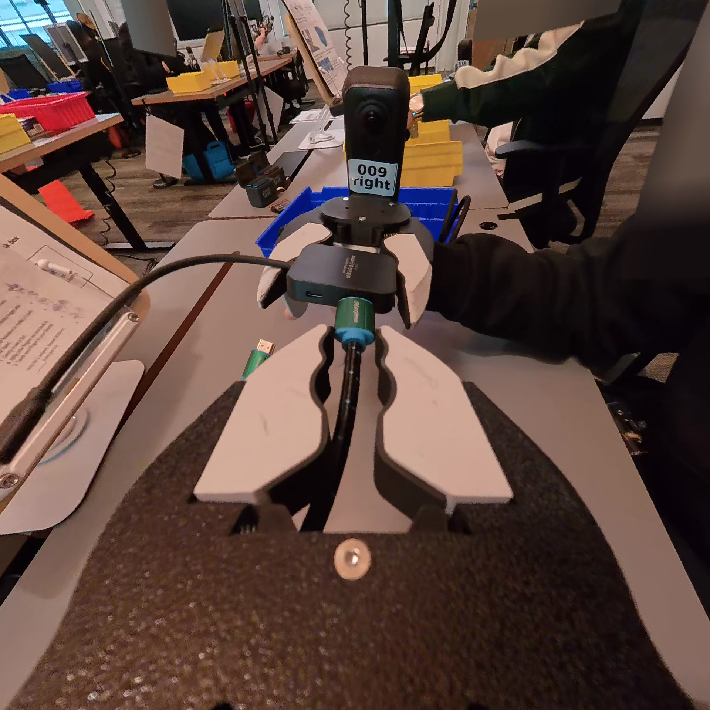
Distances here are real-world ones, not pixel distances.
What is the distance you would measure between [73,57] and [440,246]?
5.442m

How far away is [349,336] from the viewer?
134 mm

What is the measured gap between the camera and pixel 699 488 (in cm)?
26.9

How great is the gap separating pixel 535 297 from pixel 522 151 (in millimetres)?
766

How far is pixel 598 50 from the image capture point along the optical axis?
66.9 cm

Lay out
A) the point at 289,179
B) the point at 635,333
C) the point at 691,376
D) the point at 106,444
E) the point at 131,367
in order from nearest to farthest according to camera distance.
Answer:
the point at 691,376, the point at 635,333, the point at 106,444, the point at 131,367, the point at 289,179

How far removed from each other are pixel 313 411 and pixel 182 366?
1.421 feet

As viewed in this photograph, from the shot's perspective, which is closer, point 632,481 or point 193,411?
point 632,481

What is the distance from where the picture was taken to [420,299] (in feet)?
0.586

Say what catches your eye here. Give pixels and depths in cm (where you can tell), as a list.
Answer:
- blue bin (426,207): 53.7 cm
- black HDMI cable (348,388)
- dark jacket (557,76): 71.0 cm

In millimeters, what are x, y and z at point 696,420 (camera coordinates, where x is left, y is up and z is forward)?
(-318, -61, 277)

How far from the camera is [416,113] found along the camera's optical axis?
80.1 centimetres

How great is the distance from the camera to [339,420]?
0.106 meters

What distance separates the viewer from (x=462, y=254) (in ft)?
1.043

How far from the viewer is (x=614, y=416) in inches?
15.37

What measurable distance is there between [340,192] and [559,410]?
19.89 inches

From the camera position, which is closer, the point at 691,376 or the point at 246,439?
the point at 246,439

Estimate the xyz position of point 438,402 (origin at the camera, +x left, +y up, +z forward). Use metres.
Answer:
(-0.024, -0.014, 0.085)
